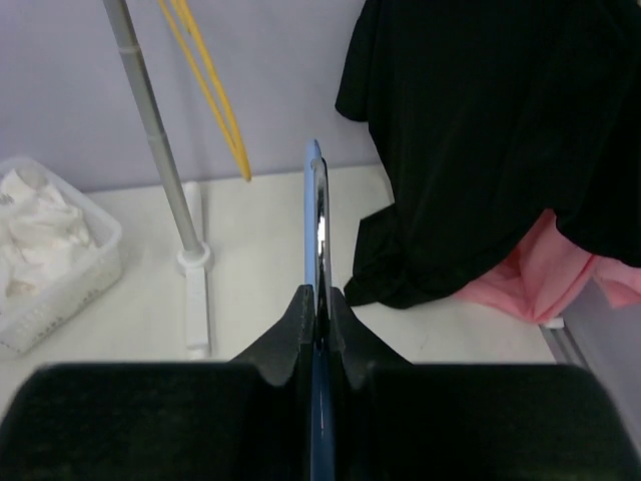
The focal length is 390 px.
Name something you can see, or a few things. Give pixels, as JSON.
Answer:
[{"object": "blue hanger", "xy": [312, 200]}]

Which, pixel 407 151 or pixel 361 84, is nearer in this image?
pixel 407 151

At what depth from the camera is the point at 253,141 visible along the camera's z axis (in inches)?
29.67

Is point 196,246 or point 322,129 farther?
point 322,129

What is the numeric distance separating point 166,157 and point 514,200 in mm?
416

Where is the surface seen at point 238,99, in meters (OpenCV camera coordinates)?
(-0.150, -0.253, 0.682)

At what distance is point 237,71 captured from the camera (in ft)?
2.12

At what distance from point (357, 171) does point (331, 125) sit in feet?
0.37

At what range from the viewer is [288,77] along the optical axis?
2.170 feet

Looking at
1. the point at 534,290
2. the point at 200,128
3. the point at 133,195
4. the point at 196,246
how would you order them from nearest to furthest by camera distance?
the point at 534,290 < the point at 196,246 < the point at 200,128 < the point at 133,195

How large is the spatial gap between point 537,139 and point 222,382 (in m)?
0.41

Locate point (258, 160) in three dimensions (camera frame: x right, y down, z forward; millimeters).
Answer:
(-132, -169, 789)

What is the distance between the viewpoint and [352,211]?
73.2cm

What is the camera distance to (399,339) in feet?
1.86

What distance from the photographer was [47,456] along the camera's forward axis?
29mm

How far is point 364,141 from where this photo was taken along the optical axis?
78.1 cm

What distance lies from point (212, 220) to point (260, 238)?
10.6cm

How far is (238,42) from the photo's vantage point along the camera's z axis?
610 millimetres
